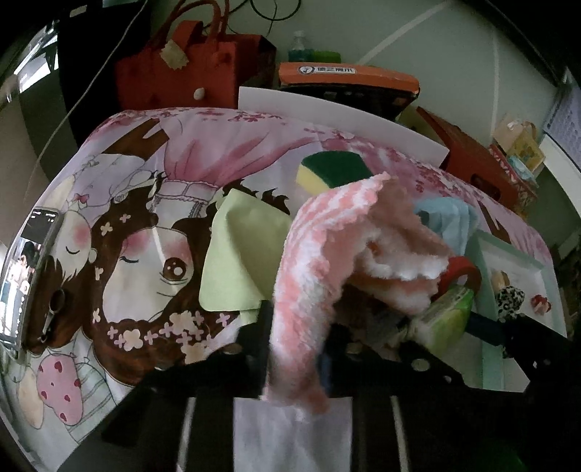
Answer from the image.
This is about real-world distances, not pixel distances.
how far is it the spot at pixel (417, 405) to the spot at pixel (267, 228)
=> about 142 millimeters
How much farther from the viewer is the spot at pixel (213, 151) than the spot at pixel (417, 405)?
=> about 183 millimeters
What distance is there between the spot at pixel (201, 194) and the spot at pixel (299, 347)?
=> about 164 millimeters
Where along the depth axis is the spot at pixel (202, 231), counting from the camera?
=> about 169 millimeters
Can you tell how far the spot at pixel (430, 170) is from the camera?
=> about 314 millimeters
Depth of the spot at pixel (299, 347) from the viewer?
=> about 80 millimeters
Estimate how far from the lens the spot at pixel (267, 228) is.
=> about 162 millimeters
